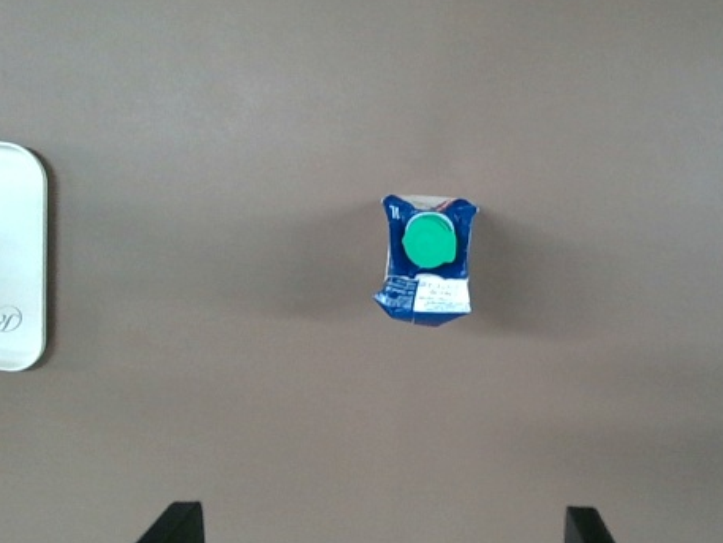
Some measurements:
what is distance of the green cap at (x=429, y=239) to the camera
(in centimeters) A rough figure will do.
That's 37 centimeters.
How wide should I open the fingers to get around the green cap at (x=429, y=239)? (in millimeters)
I'd estimate 34 millimeters.
